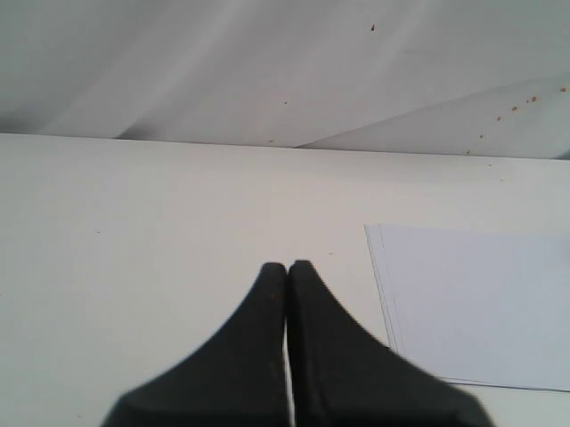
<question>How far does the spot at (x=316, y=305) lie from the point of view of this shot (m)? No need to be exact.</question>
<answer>Approx. 0.09 meters</answer>
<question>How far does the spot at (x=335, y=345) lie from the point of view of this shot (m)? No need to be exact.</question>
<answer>Approx. 0.08 meters</answer>
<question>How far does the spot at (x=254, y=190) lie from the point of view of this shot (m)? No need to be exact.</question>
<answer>Approx. 0.56 meters</answer>
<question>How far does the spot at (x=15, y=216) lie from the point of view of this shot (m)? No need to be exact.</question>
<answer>Approx. 0.48 meters</answer>
